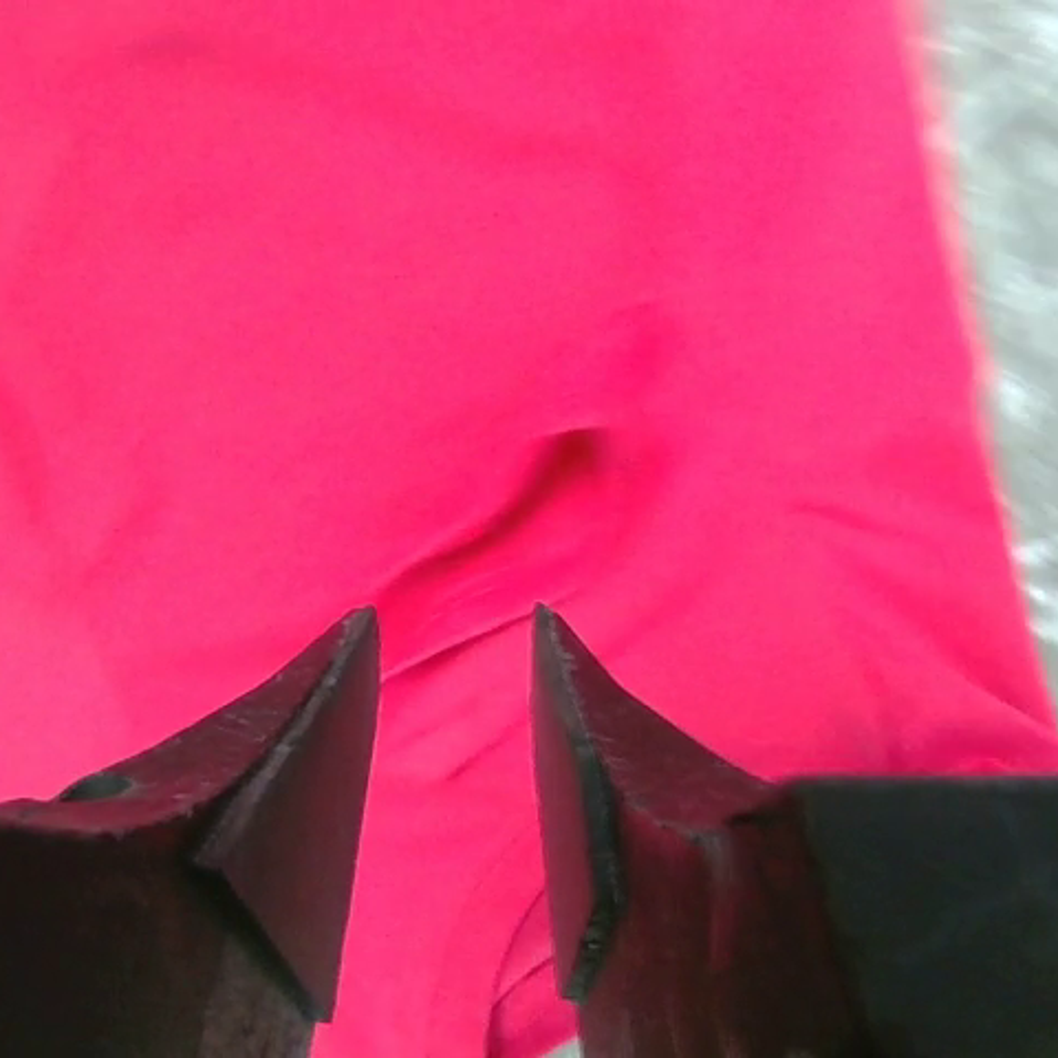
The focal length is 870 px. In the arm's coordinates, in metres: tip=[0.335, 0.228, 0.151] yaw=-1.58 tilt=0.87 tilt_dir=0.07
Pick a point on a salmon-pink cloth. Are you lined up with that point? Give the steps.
Salmon-pink cloth: at (452, 314)
Going straight down, the gripper lands at: (509, 575)
Gap right in the image ≈ -0.019 m
Gap up in the image ≈ 0.086 m
Image right, in the arm's axes = (cos(yaw), sin(yaw)) = (cos(-1.58), sin(-1.58)) = (-0.009, -1.000)
Image up, in the arm's axes = (-sin(yaw), cos(yaw)) = (1.000, -0.009)
Move = gap right * image right + gap up * image up = -0.019 * (-0.009, -1.000) + 0.086 * (1.000, -0.009) = (0.086, 0.018) m
New position = tip + move = (0.335, 0.228) + (0.086, 0.018) = (0.421, 0.246) m
Distance to move = sqrt(0.086^2 + 0.018^2) = 0.088 m
Lined up (within 0.02 m)? 0.088 >= 0.02, so no
